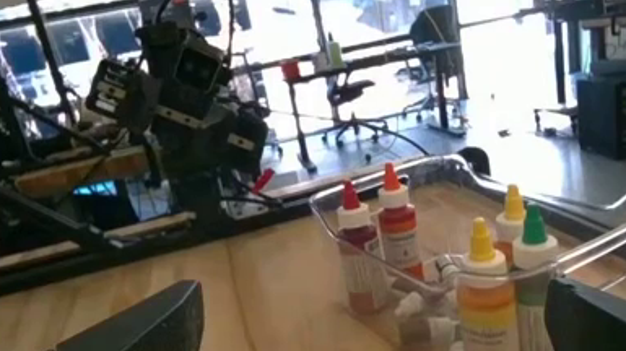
- How far back from the lens is the point at [405, 320] (meters)? Roughly is fine. Use a full sentence.
- In this image, the depth of the point at [405, 320] is roughly 0.41 m.
- Of the point at [532, 78] and the point at [340, 293], which lies nearer to the camera? Use a full sentence.
- When the point at [532, 78] and the point at [340, 293] are compared by distance to the camera, the closer is the point at [340, 293].
- What's the 3D distance the point at [340, 293] to the point at [47, 161] (meters)? Roughly is fine. Use a full sentence.
- The actual distance between the point at [340, 293] and the point at [47, 161] is close to 1.58 m.
- What's the range from the camera to the point at [326, 54] (meters)? Roughly is fine. Tell me briefly.
- The depth of the point at [326, 54] is 4.75 m.
- Estimate how far the point at [532, 78] lies from the point at [189, 246] in the physical scene. I need it in meters. Roughly is fine. Use a full sentence.
- A straight line from the point at [189, 246] to the point at [532, 78] would be 4.79 m long.
